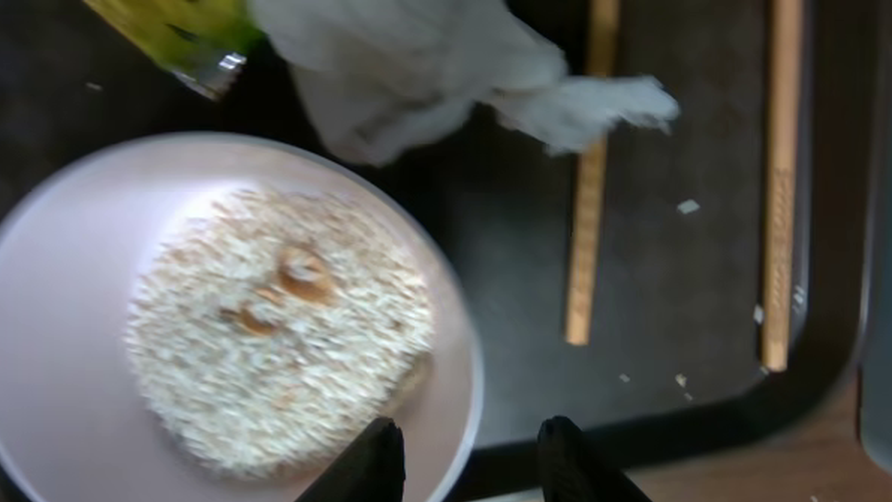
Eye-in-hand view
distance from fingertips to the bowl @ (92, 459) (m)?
0.114 m
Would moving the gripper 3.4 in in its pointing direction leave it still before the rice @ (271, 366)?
no
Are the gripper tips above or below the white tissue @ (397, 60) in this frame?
below
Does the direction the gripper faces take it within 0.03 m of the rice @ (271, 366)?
no
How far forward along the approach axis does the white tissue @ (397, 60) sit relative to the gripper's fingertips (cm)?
6.7 cm
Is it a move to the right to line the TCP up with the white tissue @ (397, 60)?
no
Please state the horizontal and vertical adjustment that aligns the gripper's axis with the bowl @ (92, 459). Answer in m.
left by 0.105 m and down by 0.036 m
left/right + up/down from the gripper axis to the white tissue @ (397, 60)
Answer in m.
left by 0.017 m and up by 0.066 m
